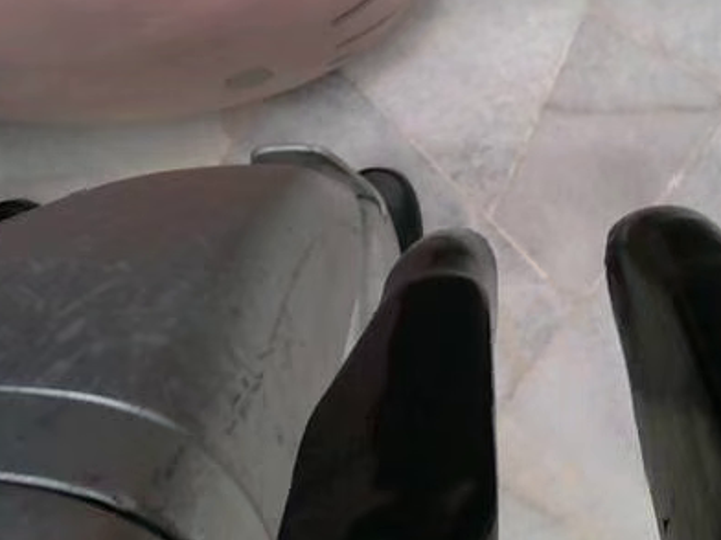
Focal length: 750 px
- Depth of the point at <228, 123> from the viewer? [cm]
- 61.5 cm.
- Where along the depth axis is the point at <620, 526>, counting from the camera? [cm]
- 65.1 cm.
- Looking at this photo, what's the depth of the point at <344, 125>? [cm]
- 60.5 cm.
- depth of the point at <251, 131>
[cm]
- 61.5 cm.
